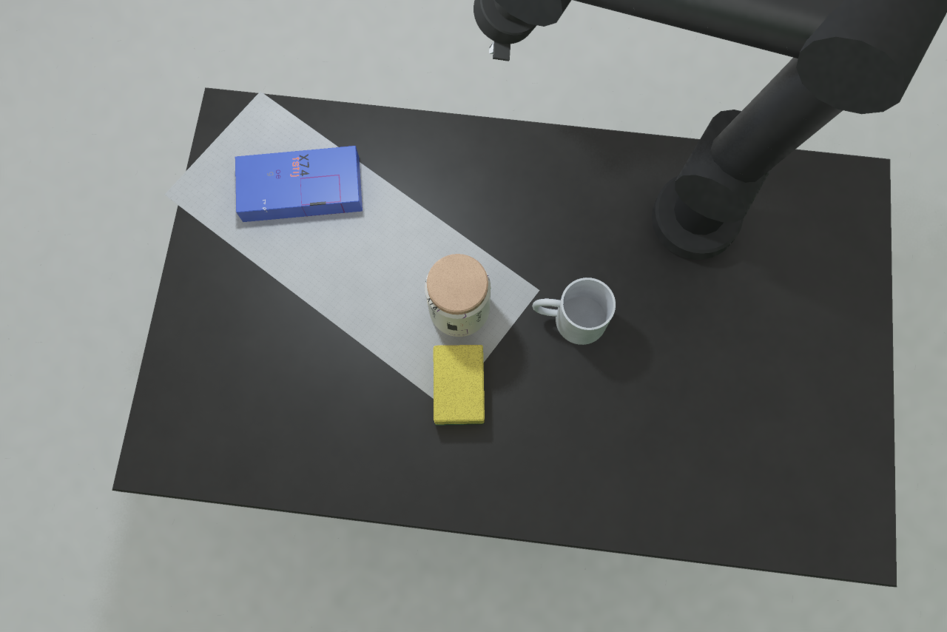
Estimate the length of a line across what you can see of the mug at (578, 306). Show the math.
Physical span ≈ 8.9 cm
Opposite edges: (558, 329), (601, 282)
Span in pixels = √((601 − 558)² + (329 − 282)²) = 64 px
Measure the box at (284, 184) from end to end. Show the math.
Physical span ≈ 18.2 cm
Opposite edges: (236, 189), (360, 178)
Span in pixels = √((360 − 236)² + (189 − 178)²) = 124 px
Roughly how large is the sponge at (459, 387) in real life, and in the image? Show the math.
Physical span ≈ 11.0 cm
Opposite edges: (459, 345), (459, 424)
Span in pixels = 424 − 345 = 79 px
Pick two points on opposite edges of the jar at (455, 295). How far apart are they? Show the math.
Physical span ≈ 8.4 cm
Opposite edges: (425, 295), (490, 295)
Span in pixels = 490 − 425 = 65 px
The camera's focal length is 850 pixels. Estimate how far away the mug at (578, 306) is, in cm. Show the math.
Distance from the camera = focal length × physical span ÷ span in pixels = 850 × 8.9 ÷ 64 = 118.2 cm
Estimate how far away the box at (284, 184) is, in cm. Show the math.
Distance from the camera = focal length × physical span ÷ span in pixels = 850 × 18.2 ÷ 124 = 124.8 cm
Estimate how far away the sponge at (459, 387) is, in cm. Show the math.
Distance from the camera = focal length × physical span ÷ span in pixels = 850 × 11.0 ÷ 79 = 118.4 cm
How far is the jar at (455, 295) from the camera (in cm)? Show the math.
Distance from the camera = focal length × physical span ÷ span in pixels = 850 × 8.4 ÷ 65 = 109.8 cm
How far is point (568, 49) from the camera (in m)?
2.066
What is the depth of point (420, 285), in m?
1.243
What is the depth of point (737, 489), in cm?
116.0
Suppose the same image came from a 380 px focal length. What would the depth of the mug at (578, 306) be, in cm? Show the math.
Distance from the camera = focal length × physical span ÷ span in pixels = 380 × 8.9 ÷ 64 = 52.8 cm
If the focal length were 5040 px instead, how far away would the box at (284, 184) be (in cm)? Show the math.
Distance from the camera = focal length × physical span ÷ span in pixels = 5040 × 18.2 ÷ 124 = 739.7 cm
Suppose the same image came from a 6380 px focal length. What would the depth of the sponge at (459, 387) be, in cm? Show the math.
Distance from the camera = focal length × physical span ÷ span in pixels = 6380 × 11.0 ÷ 79 = 888.4 cm
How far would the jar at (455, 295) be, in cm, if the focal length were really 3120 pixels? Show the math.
Distance from the camera = focal length × physical span ÷ span in pixels = 3120 × 8.4 ÷ 65 = 403.2 cm
